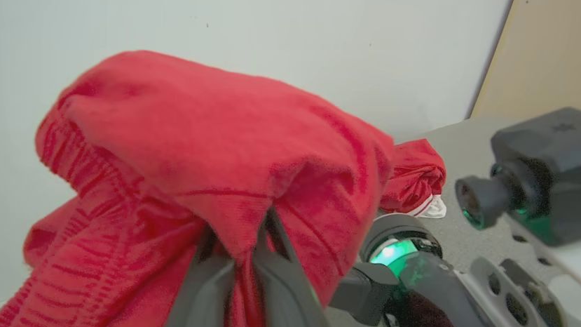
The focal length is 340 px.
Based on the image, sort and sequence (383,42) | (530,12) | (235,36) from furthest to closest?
(530,12) → (383,42) → (235,36)

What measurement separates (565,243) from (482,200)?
26 mm

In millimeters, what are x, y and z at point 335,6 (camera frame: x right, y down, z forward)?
(112, -402, 924)

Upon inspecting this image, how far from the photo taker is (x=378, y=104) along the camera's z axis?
1.248m

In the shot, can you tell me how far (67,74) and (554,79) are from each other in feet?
5.286

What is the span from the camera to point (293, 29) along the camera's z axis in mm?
862

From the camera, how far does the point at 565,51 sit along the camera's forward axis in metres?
1.352

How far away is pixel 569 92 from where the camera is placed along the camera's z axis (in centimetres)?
138.0

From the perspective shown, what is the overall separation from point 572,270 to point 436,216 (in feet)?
1.690

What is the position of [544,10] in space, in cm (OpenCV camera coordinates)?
(91.9, -55.5, 139.0)

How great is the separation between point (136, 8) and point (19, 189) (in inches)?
15.67

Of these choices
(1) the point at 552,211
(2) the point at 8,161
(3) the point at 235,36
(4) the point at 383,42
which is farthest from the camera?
(4) the point at 383,42

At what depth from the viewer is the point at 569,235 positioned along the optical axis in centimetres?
11.6

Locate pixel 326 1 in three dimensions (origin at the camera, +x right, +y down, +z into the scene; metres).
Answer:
(0.088, -0.405, 0.896)

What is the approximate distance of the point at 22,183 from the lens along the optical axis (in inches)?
21.88

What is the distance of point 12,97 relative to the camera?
0.502 meters

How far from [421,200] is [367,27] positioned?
651 mm

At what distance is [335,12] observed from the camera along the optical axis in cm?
93.3

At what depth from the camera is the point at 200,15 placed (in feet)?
2.246

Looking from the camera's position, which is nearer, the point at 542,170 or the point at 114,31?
the point at 542,170

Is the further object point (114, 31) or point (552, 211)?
point (114, 31)

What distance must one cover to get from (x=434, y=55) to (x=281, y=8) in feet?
2.542

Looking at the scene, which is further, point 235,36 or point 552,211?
point 235,36
